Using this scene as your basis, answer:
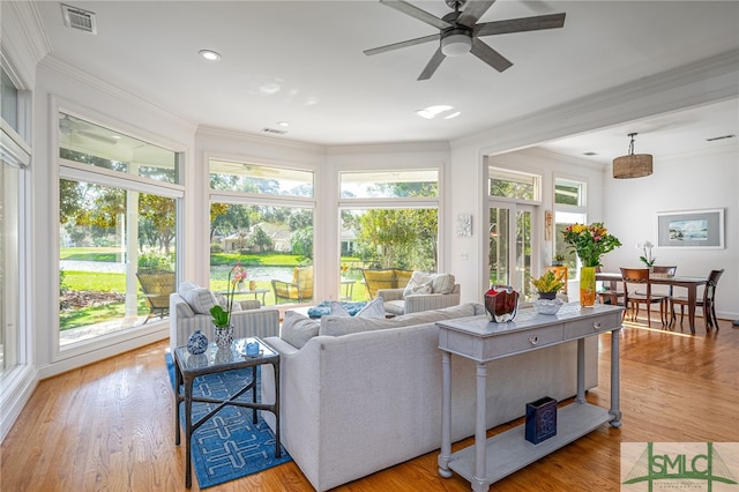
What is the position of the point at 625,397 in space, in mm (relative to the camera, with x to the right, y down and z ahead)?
(2191, 1301, 3355)

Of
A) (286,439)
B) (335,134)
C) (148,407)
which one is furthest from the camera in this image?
(335,134)

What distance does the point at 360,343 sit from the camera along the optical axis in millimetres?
2127

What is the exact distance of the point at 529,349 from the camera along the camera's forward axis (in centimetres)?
220

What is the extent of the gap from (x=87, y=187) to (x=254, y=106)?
210cm

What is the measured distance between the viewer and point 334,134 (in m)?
6.22

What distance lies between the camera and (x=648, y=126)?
5.75m

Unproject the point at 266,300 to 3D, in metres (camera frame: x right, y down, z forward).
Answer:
(-1.80, 0.95, 6.80)

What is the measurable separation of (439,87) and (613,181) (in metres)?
5.91

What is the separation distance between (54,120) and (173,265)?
2276mm

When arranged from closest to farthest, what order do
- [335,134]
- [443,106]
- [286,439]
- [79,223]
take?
1. [286,439]
2. [79,223]
3. [443,106]
4. [335,134]

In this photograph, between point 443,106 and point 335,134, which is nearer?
point 443,106

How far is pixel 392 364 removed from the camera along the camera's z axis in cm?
223

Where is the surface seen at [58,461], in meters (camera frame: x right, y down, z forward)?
(-1.89, 1.31, 2.38)

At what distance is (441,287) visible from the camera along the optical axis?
559cm

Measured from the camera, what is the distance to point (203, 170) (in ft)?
19.6

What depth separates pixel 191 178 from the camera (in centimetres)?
572

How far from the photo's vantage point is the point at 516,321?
7.51 feet

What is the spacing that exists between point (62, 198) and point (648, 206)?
948 cm

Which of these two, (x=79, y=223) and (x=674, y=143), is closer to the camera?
(x=79, y=223)

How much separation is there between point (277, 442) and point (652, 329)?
597cm

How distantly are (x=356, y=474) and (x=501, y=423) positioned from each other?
1.21m

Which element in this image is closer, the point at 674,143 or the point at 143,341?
the point at 143,341
